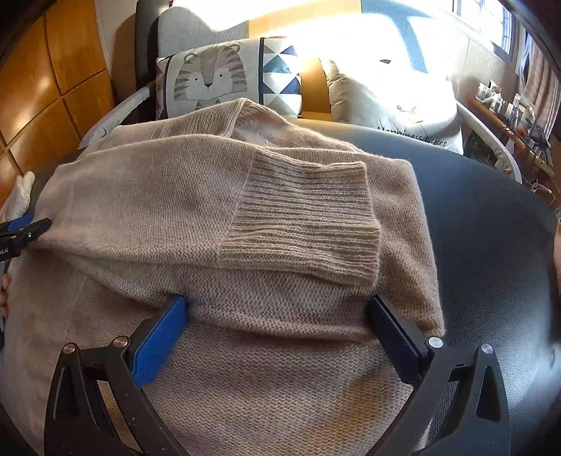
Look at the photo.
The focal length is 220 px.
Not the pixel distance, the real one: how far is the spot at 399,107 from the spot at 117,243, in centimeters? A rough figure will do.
About 69 centimeters, straight-line.

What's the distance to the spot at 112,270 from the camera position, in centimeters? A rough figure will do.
Depth: 11 centimeters.

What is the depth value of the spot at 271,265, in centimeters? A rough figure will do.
Looks like 11 centimeters.

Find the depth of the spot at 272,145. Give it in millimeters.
The depth is 186 millimeters.

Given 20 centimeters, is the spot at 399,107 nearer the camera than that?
No.

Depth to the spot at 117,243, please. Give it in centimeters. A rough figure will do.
Around 11 centimeters.

